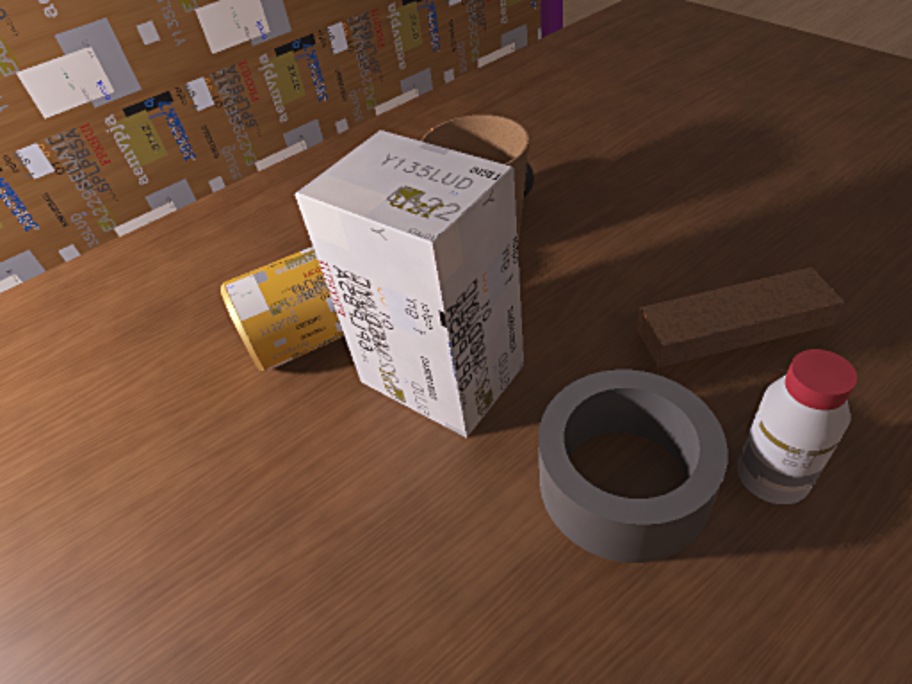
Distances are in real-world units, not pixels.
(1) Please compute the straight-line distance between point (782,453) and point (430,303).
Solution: 21.0 cm
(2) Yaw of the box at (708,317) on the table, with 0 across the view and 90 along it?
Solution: 12 deg
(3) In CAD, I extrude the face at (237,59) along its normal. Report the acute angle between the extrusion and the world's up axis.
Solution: 90 deg
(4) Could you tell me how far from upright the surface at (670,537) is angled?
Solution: 0 deg
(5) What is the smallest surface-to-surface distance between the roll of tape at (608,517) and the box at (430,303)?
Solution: 5.2 cm
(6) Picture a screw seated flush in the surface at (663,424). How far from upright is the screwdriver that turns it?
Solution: 90 deg
